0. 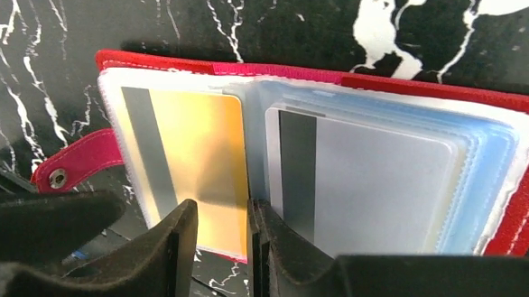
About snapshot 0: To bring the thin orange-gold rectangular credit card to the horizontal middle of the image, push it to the right.
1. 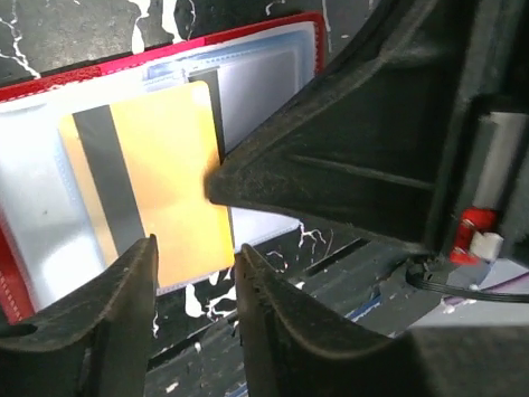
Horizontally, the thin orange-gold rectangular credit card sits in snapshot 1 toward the left.
